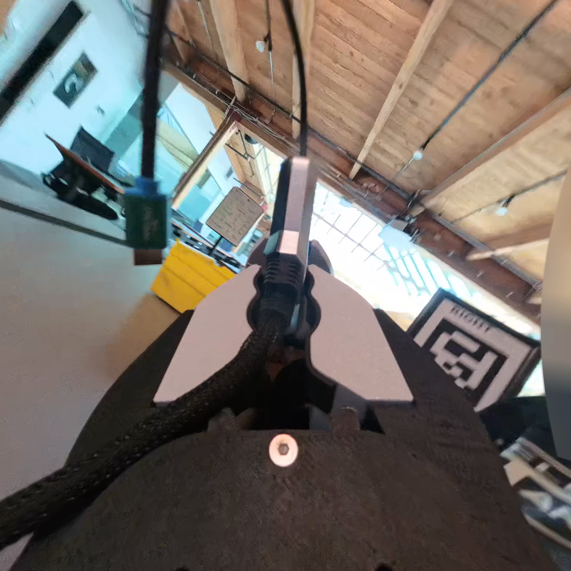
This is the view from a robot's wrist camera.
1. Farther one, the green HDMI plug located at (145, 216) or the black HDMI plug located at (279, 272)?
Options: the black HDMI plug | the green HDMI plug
the black HDMI plug
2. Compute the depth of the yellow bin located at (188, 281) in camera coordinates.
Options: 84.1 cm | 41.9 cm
41.9 cm
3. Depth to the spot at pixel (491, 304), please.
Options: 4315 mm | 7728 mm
4315 mm
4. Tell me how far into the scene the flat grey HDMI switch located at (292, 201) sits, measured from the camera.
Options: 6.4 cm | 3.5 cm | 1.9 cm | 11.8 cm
11.8 cm
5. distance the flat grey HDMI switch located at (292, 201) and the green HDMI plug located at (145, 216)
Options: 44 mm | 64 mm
64 mm
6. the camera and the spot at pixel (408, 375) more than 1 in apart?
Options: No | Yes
Yes
